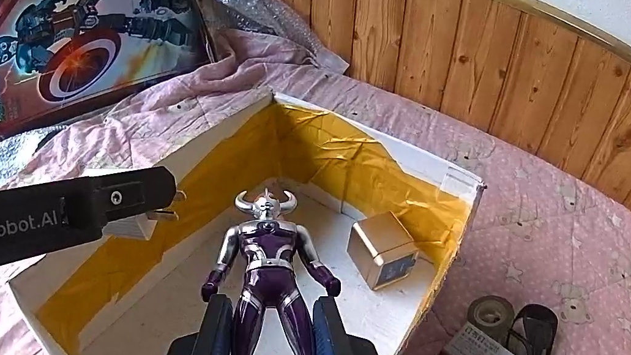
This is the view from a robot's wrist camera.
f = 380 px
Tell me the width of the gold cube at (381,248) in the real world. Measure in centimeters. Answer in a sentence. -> The physical width of the gold cube at (381,248) comes out to 5.7 centimeters.
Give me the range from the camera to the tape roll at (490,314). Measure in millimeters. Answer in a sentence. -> The depth of the tape roll at (490,314) is 303 millimeters.
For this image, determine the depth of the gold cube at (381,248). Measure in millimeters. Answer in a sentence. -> The depth of the gold cube at (381,248) is 322 millimeters.
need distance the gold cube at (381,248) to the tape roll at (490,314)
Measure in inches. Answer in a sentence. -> From the gold cube at (381,248) to the tape roll at (490,314) it is 5.1 inches.
